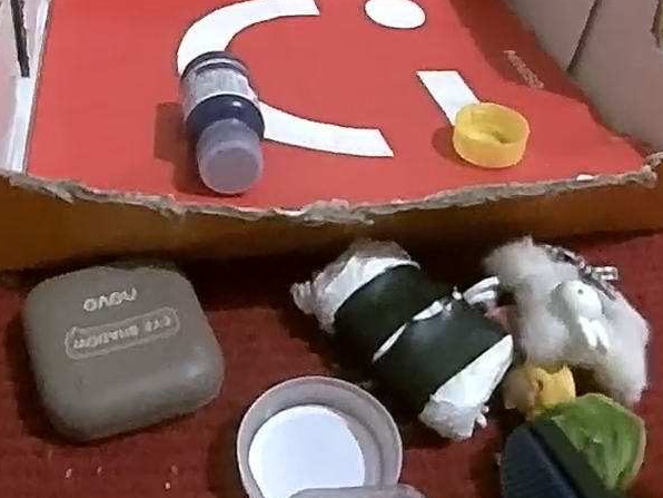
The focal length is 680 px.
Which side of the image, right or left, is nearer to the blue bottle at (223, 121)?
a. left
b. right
a. left
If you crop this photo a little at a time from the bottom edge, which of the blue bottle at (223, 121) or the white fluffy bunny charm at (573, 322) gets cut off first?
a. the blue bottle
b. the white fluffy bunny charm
b. the white fluffy bunny charm
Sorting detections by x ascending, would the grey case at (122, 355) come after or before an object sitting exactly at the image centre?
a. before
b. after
a. before
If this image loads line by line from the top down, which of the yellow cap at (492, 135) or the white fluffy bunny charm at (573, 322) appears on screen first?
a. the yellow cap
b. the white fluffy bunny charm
a. the yellow cap
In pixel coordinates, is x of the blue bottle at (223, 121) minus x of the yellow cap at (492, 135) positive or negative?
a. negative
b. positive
a. negative
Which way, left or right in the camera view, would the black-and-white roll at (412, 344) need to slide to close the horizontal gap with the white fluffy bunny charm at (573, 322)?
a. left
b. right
b. right
